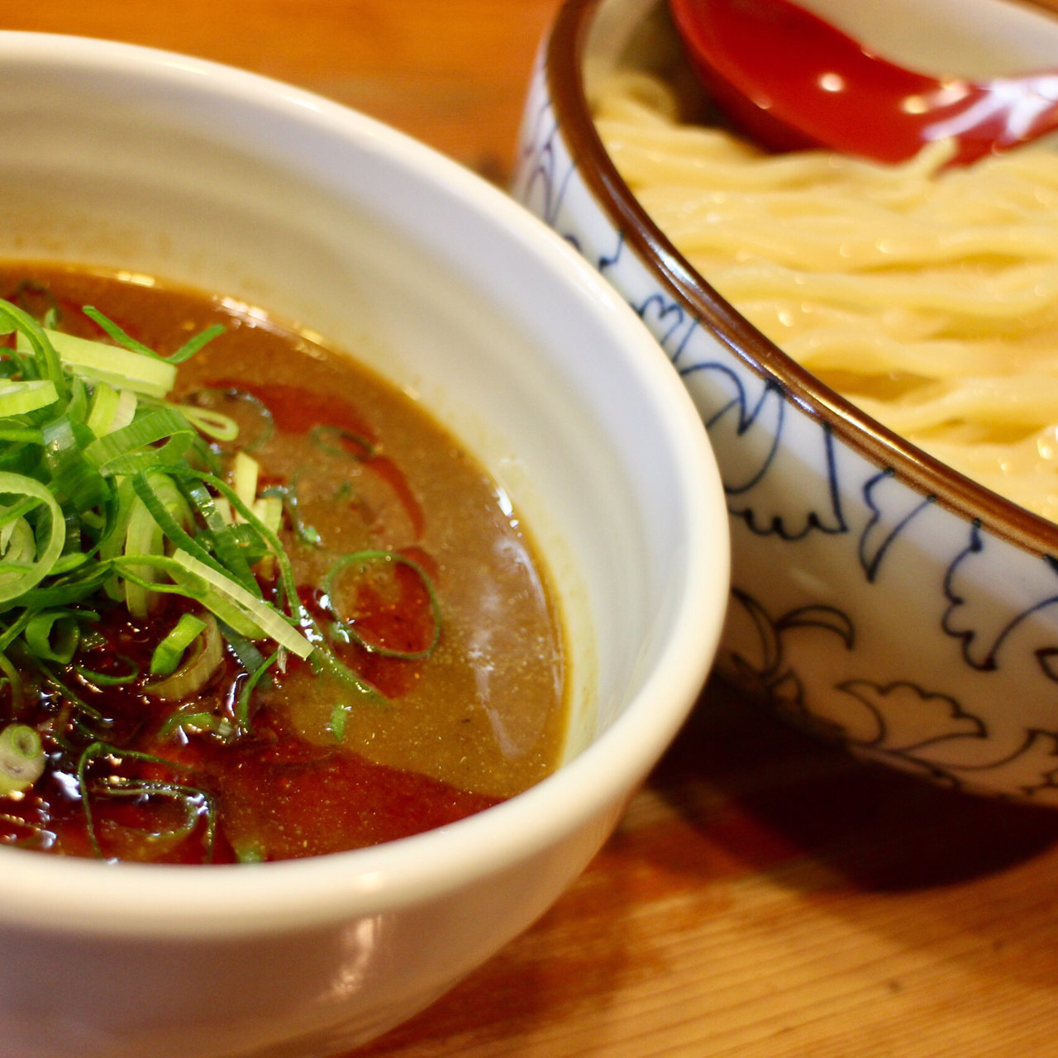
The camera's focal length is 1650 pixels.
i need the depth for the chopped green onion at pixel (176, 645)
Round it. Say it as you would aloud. twenty-five centimetres
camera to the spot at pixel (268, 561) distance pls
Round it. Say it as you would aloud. twenty-seven centimetres
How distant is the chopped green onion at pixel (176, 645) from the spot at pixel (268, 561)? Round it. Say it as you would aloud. three centimetres
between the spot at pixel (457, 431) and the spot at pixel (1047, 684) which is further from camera the spot at pixel (457, 431)
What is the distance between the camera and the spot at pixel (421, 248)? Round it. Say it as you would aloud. twenty-nine centimetres
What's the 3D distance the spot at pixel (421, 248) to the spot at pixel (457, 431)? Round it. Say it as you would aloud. three centimetres
